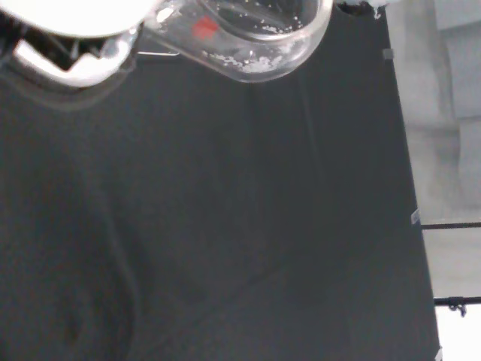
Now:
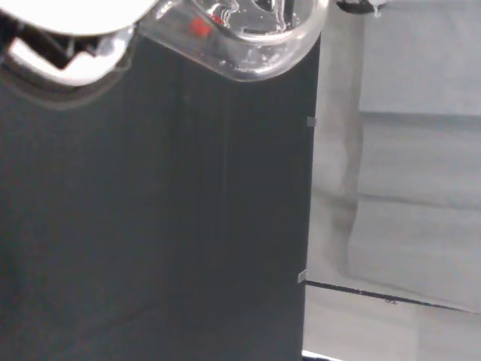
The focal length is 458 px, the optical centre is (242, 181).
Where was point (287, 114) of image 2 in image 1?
[360, 52]
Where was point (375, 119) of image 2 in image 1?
[459, 33]
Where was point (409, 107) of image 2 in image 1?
out of view
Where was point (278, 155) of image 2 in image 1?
[360, 97]
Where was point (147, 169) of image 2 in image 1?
[233, 140]
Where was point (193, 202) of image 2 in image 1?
[285, 163]
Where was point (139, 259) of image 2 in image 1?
[246, 226]
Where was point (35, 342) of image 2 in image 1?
[173, 317]
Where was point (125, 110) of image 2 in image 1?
[199, 87]
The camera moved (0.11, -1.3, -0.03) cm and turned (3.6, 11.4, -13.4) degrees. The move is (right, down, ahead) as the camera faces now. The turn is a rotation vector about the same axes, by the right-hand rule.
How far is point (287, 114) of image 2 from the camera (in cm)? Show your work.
In image 1: (360, 52)
Lens distortion: small
Without the rotation = (360, 52) rotated by (-3.6, -11.4, 13.4) degrees = (288, 105)
Disparity in y = 105 - 114 = -9 px, too small to triangulate
Estimated depth ≈ 73.3 cm
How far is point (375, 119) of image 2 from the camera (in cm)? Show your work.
In image 1: (459, 33)
Lens distortion: small
Without the rotation = (459, 33) rotated by (-3.6, -11.4, 13.4) degrees = (376, 113)
Disparity in y = 113 - 119 = -6 px, too small to triangulate
Estimated depth ≈ 114.9 cm
